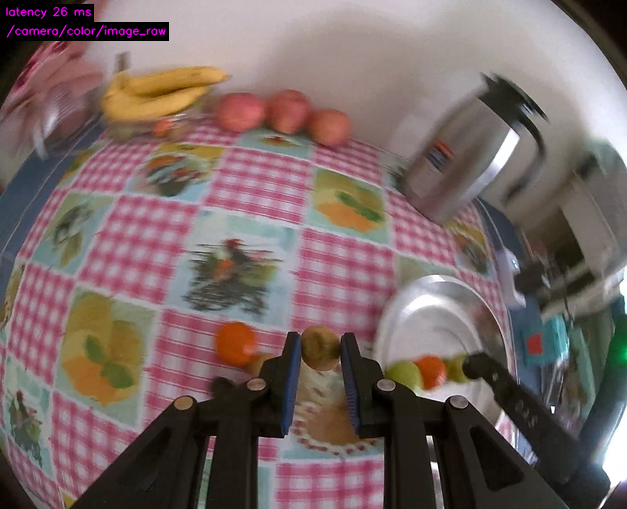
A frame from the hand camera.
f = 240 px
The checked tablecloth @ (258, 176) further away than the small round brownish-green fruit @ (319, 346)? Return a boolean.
True
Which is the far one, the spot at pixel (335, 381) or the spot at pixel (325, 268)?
spot at pixel (325, 268)
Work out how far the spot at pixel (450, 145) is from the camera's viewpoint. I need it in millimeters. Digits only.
267
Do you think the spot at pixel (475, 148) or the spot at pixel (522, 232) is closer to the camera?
spot at pixel (475, 148)
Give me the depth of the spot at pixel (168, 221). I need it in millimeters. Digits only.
228
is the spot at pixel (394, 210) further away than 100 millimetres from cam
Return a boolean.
True
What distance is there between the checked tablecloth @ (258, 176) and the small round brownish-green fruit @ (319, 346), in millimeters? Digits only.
248
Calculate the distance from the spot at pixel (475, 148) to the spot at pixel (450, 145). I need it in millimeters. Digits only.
39
